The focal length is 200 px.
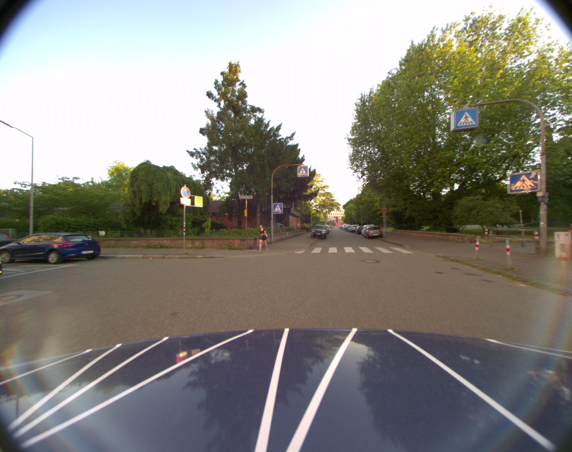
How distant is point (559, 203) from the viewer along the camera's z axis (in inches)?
611

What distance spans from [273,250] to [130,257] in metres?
7.93

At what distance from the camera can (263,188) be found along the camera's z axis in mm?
17552

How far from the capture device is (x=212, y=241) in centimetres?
1284

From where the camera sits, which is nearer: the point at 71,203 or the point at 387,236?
the point at 71,203

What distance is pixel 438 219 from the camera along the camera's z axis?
19.1 meters

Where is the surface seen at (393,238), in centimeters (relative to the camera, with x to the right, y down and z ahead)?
(1090, 109, 2064)

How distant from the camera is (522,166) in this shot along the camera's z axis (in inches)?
582

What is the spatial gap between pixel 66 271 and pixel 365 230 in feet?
81.2

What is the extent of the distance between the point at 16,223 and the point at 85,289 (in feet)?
77.5

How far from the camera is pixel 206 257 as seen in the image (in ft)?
34.9

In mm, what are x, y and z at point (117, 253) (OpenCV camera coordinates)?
(-10454, 1550, 12365)

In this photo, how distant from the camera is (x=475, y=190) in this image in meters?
16.8

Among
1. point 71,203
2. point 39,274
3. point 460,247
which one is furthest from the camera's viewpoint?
point 71,203

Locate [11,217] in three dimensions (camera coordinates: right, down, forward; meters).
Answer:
(-28.53, -1.14, 20.75)

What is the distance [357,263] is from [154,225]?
15963mm

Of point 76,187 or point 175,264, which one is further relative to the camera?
point 76,187

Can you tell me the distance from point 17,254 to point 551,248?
22.5 m

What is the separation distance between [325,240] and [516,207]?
1483 centimetres

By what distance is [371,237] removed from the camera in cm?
2593

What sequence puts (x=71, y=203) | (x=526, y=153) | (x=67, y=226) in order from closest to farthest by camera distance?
(x=526, y=153) < (x=67, y=226) < (x=71, y=203)

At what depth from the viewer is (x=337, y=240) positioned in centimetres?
2269

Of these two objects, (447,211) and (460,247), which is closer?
(460,247)
